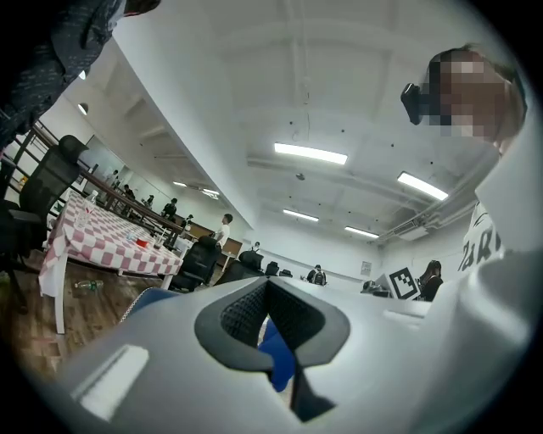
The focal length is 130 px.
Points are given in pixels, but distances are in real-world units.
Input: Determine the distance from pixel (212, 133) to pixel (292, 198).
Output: 3.31 meters
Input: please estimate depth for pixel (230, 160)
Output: 2.97 meters
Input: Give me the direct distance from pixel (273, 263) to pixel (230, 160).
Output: 4.11 meters
